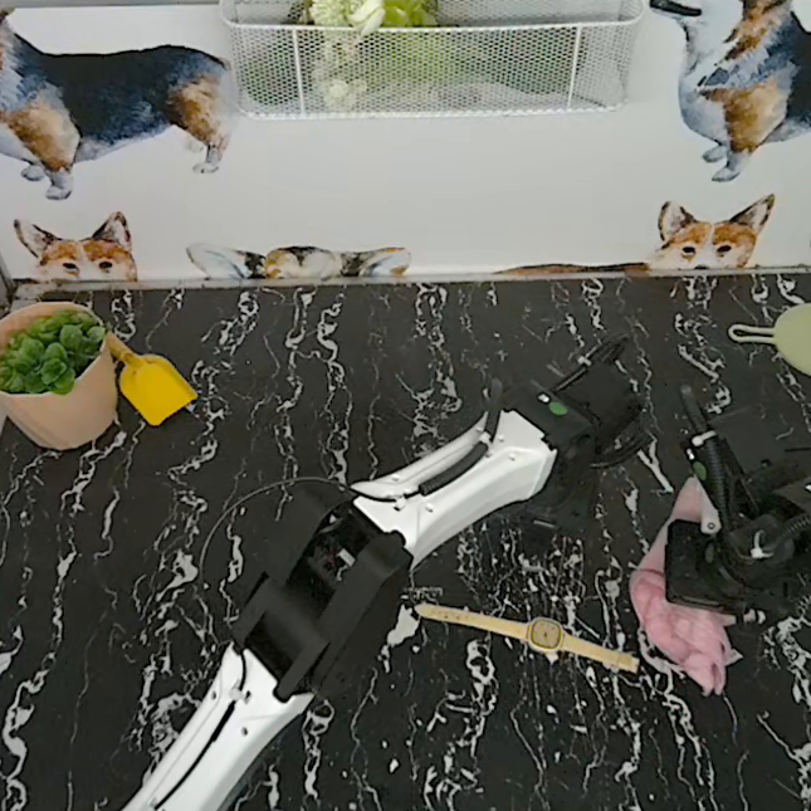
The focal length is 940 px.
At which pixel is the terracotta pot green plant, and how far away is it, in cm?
(53, 366), 96.7 cm
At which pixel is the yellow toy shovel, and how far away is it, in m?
(151, 382), 1.120 m
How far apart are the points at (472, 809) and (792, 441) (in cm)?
55.4
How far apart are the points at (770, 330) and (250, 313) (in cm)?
66.1
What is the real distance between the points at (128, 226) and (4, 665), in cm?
55.7
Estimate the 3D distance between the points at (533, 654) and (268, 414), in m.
0.412
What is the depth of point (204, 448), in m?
1.076
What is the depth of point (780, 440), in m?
1.086
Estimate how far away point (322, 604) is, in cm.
63.2
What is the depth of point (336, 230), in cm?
123.7
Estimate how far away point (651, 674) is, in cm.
90.2
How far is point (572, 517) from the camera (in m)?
0.915
